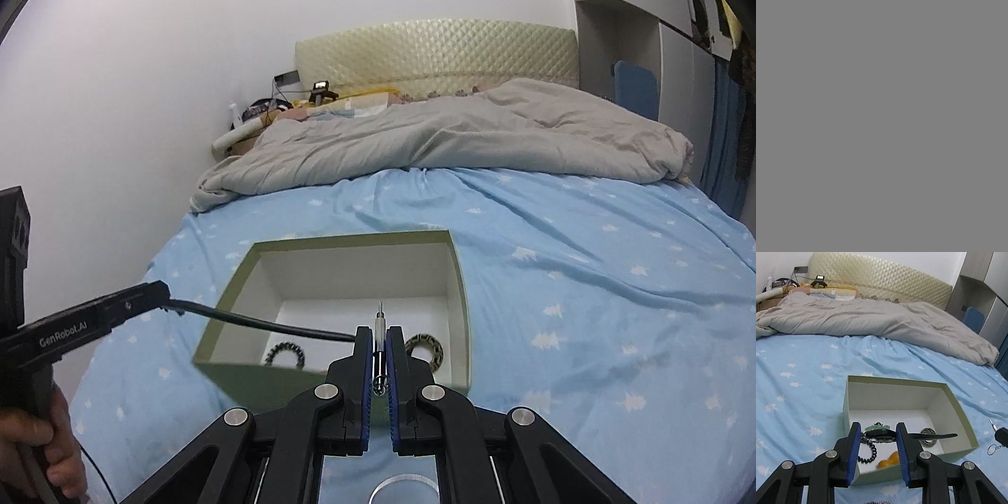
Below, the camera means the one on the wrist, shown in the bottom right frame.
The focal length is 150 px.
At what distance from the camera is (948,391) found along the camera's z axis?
0.33 metres

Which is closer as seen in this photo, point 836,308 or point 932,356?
point 932,356

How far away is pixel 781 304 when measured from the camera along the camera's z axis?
793 millimetres

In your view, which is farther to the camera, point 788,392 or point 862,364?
point 862,364

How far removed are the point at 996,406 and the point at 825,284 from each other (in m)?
1.62

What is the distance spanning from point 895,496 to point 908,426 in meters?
0.17

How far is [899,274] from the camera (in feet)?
4.46

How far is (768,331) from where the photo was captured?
464 millimetres

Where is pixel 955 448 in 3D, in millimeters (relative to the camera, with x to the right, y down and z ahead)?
(168, 155, 277)

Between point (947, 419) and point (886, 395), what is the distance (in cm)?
16.1

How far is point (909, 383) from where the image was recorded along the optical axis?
314 mm

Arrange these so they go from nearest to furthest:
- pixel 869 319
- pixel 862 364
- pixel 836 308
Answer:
pixel 862 364 → pixel 869 319 → pixel 836 308

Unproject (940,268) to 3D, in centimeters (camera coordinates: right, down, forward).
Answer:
(76.0, -142.4, 140.9)

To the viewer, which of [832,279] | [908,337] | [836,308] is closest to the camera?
[908,337]

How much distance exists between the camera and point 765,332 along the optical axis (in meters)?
0.45

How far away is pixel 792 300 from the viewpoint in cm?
74.9

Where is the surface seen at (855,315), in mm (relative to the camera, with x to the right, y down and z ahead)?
(-118, -284, 630)

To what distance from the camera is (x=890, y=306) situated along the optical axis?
3.539 ft

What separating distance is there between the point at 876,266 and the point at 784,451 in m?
1.72

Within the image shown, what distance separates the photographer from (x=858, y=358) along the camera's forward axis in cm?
50.0

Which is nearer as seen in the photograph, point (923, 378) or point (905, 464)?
point (905, 464)

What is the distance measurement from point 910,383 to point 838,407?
174 mm

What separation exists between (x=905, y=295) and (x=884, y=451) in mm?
1703
